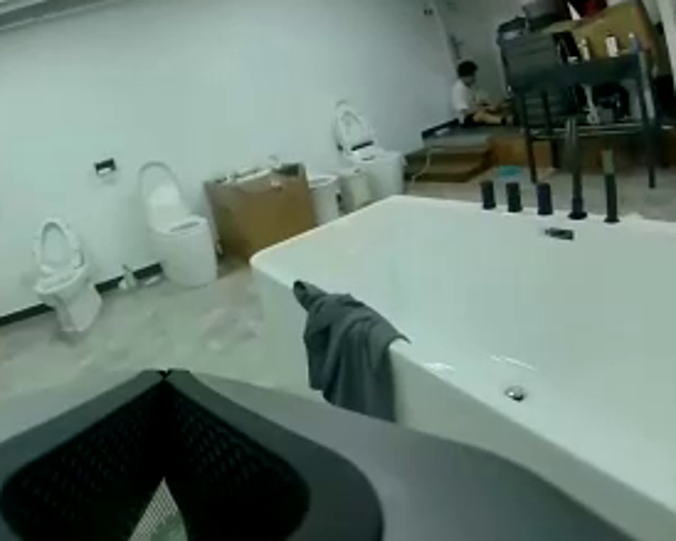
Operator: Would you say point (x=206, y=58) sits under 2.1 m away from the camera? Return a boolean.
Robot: False
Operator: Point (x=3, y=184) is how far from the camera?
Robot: ~1.96 m.
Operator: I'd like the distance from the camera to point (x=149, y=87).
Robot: ~2.48 m.
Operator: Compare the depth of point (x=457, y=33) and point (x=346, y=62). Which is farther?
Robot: Point (x=457, y=33).
